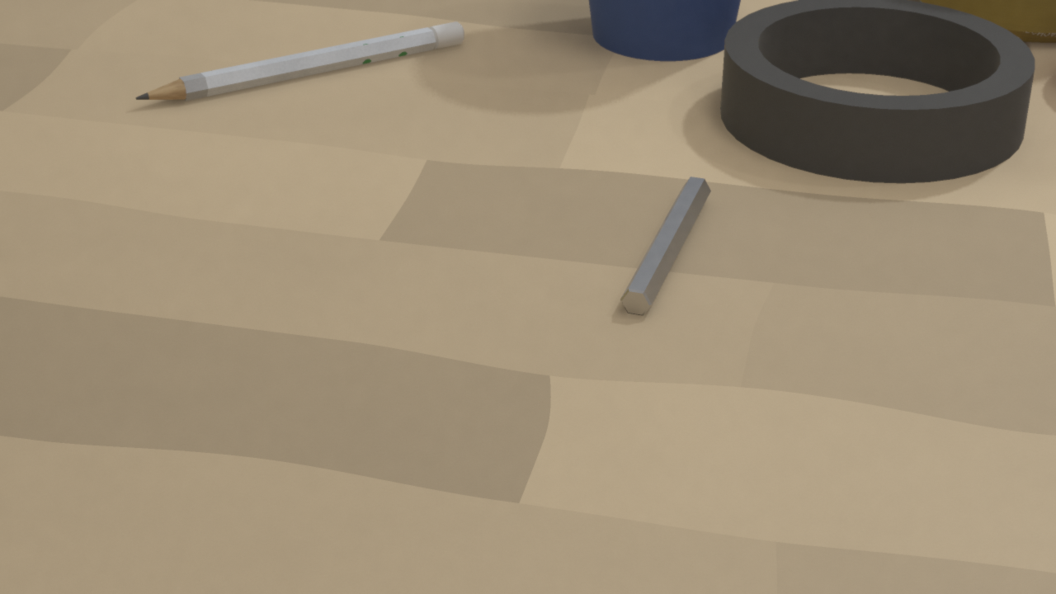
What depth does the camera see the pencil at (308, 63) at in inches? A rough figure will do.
Maybe 23 inches.
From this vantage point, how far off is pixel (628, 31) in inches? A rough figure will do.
It's roughly 24 inches from the lens.
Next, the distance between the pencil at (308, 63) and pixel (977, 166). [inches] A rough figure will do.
Best guess: 9 inches.
